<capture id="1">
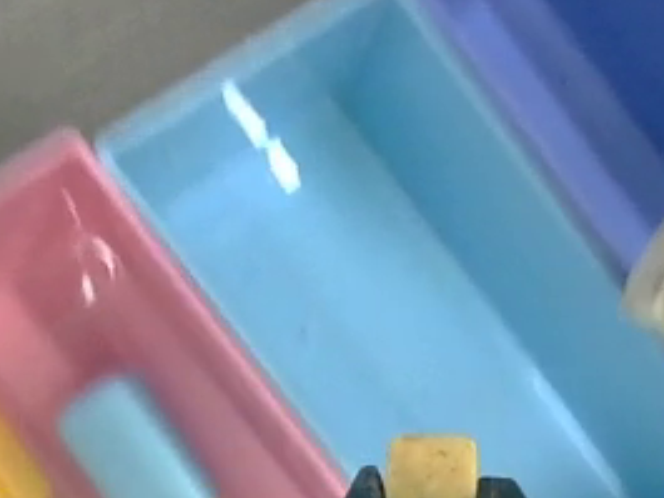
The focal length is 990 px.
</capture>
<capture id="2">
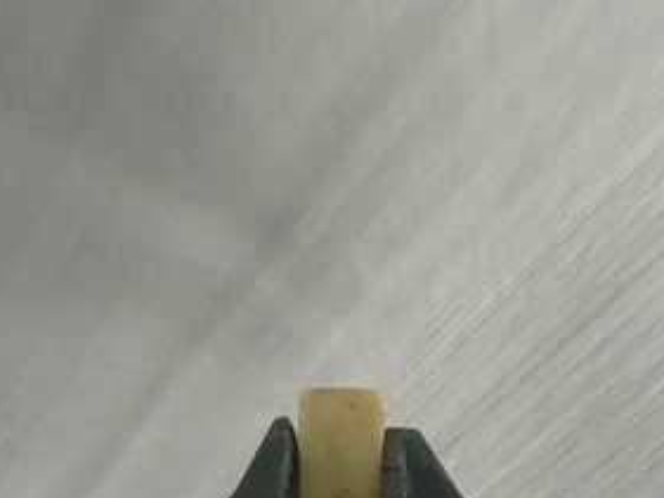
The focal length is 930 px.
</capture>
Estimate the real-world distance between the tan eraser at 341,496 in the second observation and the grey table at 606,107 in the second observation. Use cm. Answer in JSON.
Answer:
{"estimate_cm": 7.9}
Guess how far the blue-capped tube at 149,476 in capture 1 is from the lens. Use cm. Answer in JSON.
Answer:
{"estimate_cm": 23.4}
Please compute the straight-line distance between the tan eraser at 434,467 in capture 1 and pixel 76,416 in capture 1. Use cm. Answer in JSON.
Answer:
{"estimate_cm": 13.6}
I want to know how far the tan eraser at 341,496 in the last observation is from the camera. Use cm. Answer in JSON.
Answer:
{"estimate_cm": 12.5}
